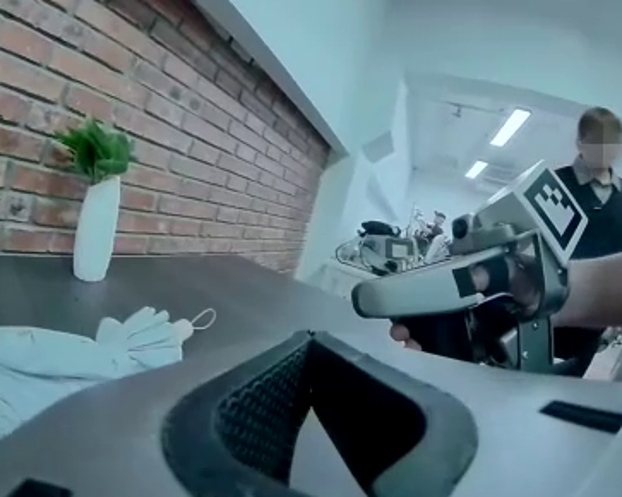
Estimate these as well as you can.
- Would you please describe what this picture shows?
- A gripper's jaws are in front of a dark table beside a brick wall, with a white vase of green leaves and a folded pale fabric item with a loop on the left, and a hand holding another gripper device on the right.
- Tell me the distance from the viewpoint to point (516, 283).
- 157 mm
- Point (165, 131) or point (401, 38), which one's closer?
- point (165, 131)
- In terms of distance to the camera, which is greater: the vase at (95, 230) or point (259, 197)?
- point (259, 197)
- Point (516, 283) is how far from point (122, 177)?
- 713 mm
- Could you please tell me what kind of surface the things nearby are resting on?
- They are resting on a dark, smooth tabletop.
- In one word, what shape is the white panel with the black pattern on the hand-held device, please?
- Square
